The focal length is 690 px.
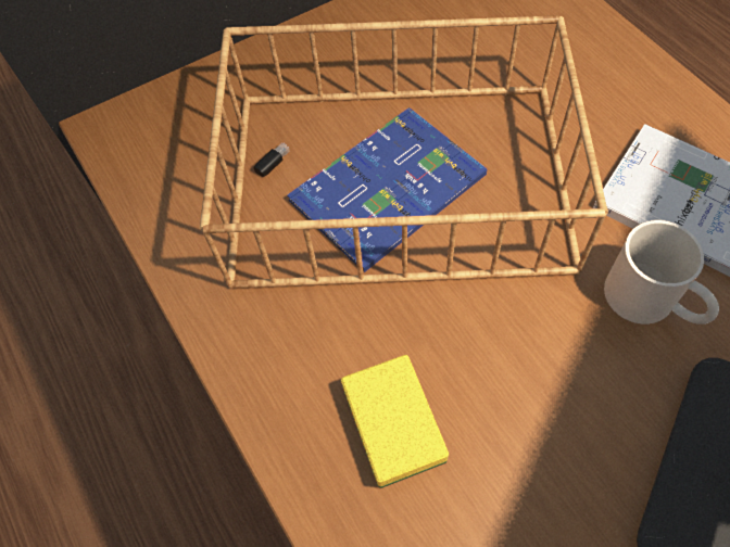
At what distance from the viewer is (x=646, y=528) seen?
0.594 meters

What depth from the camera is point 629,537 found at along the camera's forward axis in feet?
1.979

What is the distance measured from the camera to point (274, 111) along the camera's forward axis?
0.873 metres

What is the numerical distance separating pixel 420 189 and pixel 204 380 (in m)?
0.317

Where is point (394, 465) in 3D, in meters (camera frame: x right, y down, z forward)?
(0.027, 0.173, 0.620)

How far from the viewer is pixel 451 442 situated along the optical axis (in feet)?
2.148

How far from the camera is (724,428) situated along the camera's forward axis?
0.633 meters

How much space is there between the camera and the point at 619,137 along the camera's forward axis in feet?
2.708

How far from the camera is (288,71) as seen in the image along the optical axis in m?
0.906

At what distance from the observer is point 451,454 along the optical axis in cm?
64.9

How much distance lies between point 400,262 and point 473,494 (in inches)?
10.14

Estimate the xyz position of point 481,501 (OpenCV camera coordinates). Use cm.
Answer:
(10.7, 21.0, 62.6)

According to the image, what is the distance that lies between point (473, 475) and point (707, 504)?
210 millimetres

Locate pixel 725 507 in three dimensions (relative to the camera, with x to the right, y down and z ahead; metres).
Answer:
(0.322, 0.209, 0.599)

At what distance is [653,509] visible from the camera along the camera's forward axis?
0.601 metres
